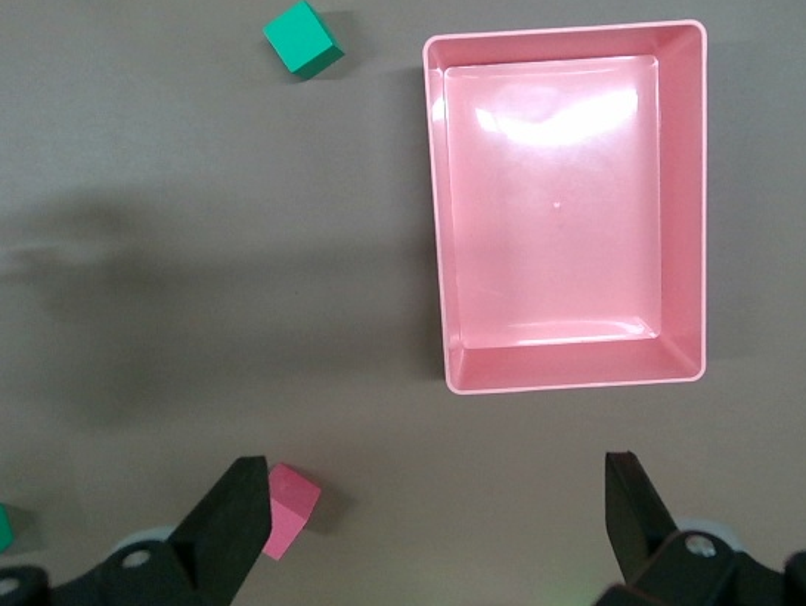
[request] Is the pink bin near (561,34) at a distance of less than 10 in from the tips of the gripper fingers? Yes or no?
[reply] No
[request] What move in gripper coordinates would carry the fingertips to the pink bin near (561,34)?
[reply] 3.5 in right, 8.2 in up and 13.9 in forward
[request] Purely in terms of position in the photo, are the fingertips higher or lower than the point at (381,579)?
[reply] Higher
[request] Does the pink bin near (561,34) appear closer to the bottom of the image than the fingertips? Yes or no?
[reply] No
